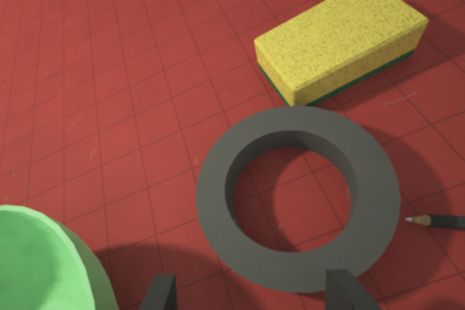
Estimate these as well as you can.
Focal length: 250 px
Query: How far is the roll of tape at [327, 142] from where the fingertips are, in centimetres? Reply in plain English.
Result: Straight-line range from the fingertips to the roll of tape: 9.8 centimetres.
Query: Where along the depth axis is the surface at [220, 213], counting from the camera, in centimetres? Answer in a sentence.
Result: The z-distance from the camera to the surface at [220, 213] is 15.4 centimetres.
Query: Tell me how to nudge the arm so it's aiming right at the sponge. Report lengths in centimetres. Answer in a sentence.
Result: Aligning the claw with the sponge in the gripper's own frame takes 6.6 centimetres to the right and 12.8 centimetres up.
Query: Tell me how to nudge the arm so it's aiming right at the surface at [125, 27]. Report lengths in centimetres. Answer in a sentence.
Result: The lateral and vertical move bringing the gripper in line with the surface at [125, 27] is 13.1 centimetres to the left and 19.1 centimetres up.
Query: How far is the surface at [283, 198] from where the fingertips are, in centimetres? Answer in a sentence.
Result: The distance separating the surface at [283, 198] from the fingertips is 7.3 centimetres.
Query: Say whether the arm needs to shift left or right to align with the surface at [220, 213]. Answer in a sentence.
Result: With respect to the fingers, the surface at [220, 213] is located on the left.
